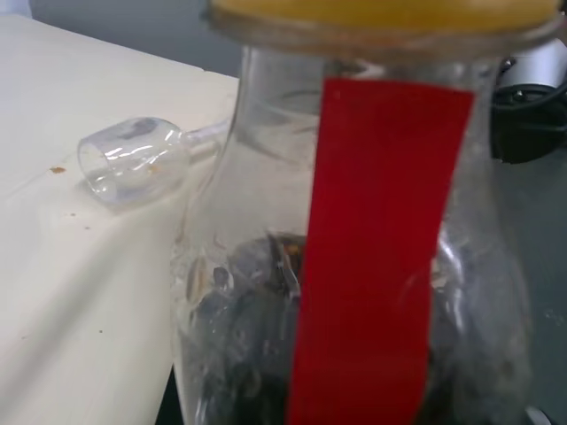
| the spot at pixel <379, 132> distance to camera | 13 cm |
| range to the spot at pixel <325, 183> | 13 cm |
| the spot at pixel <96, 263> camera range | 26 cm |
| depth at the spot at pixel <368, 124> | 13 cm |
